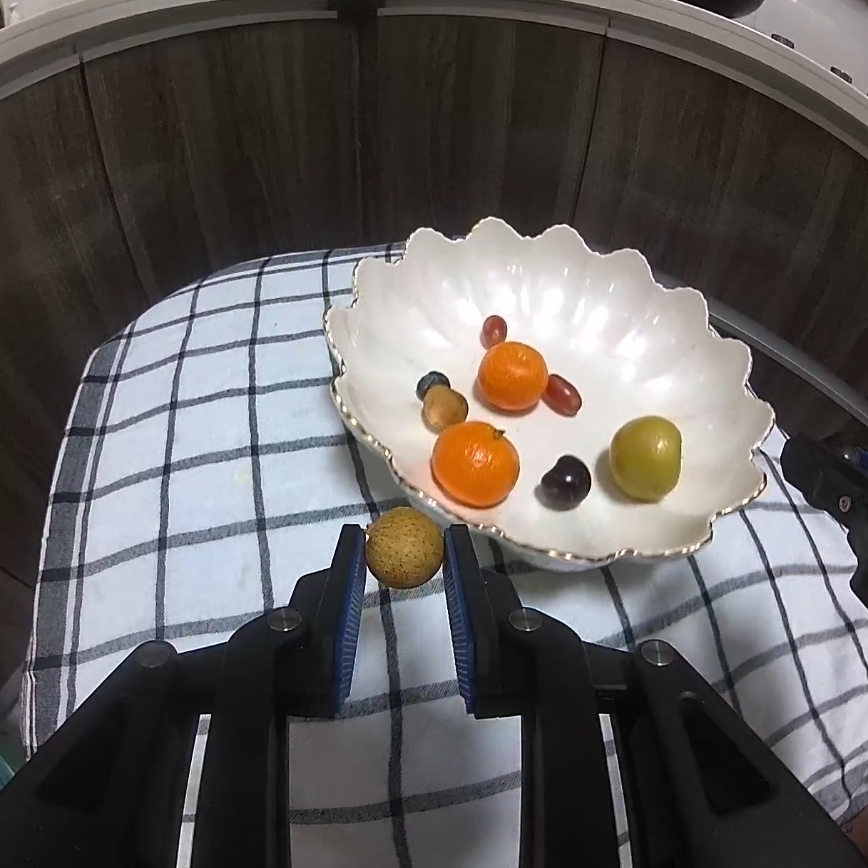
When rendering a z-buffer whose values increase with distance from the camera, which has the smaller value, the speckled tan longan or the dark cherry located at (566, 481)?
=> the speckled tan longan
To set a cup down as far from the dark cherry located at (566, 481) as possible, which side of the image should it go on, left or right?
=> left
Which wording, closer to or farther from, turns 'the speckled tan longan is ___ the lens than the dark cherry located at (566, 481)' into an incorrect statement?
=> farther from
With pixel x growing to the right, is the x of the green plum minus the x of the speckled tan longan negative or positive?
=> positive
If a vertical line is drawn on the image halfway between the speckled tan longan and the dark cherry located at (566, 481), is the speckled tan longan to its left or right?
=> left
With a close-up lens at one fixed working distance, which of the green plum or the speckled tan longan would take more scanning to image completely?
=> the green plum
